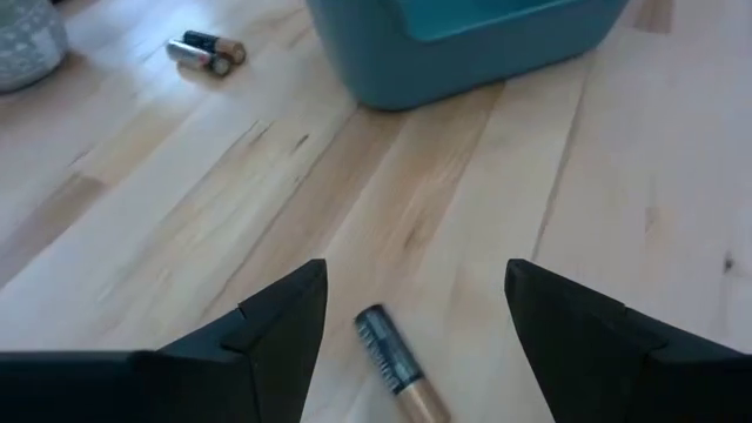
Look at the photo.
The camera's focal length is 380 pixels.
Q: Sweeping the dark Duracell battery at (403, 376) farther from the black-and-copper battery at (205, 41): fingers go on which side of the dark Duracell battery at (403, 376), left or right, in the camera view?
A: left
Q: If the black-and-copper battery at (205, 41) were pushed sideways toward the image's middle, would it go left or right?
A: right
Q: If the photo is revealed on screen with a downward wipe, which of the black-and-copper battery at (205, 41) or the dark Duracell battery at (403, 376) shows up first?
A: the black-and-copper battery
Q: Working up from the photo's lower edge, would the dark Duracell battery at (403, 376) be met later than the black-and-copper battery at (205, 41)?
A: no
